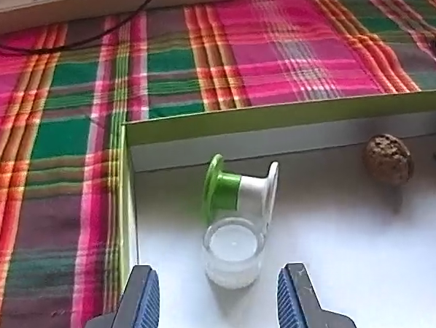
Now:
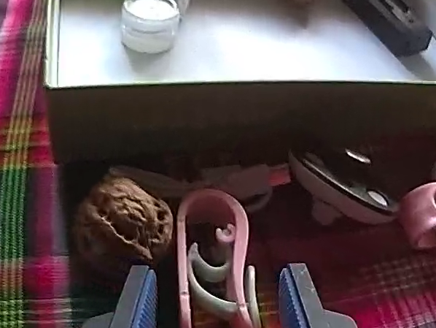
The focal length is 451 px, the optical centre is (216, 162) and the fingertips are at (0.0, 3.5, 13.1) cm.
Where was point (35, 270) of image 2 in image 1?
out of view
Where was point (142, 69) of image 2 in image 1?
[229, 307]
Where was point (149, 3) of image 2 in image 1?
[230, 238]
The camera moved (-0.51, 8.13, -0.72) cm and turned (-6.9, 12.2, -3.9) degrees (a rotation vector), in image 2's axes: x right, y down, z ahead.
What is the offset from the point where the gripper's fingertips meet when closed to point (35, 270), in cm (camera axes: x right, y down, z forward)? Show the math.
In image 1: out of view, so can't triangulate
Depth ≈ 13.2 cm
Right of the camera ≈ -5.8 cm
Down from the camera ≈ 3.4 cm
Offset = (right, down, depth) - fingertips = (-5.8, 3.4, 13.2) - (0.0, 3.5, 13.1) = (-5.8, -0.1, 0.1) cm
Between the fingers? no
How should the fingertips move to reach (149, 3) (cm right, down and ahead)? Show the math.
In image 1: (230, 238)
Lens distortion: large, but it has little effect on this depth
Without the rotation = (230, 238) rotated by (6.9, -12.2, 3.9) degrees = (130, 181)
Disparity in y = 181 - 3 = 178 px
Pixels from centre = 181 - 162 = 19 px
Depth = (focal length * move down - pixels from centre * move ahead) / disparity = (451 * 8.13 - 19 * (-0.72)) / 178 = (3666.63 - (-13.68)) / 178 = 3680.31 / 178 = 20.7 cm
Right of the camera ≈ -3.3 cm
Down from the camera ≈ -7.7 cm
Offset = (right, down, depth) - fingertips = (-3.3, -7.7, 20.7) - (0.0, 3.5, 13.1) = (-3.3, -11.2, 7.6) cm
Between the fingers? no
